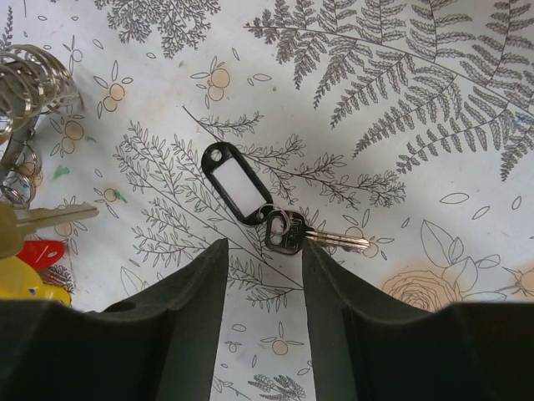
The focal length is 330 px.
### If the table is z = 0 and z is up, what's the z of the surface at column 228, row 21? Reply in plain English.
Its height is 0.0 cm.

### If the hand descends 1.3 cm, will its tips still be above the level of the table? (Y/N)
Y.

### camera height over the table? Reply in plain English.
It's 16.6 cm up.

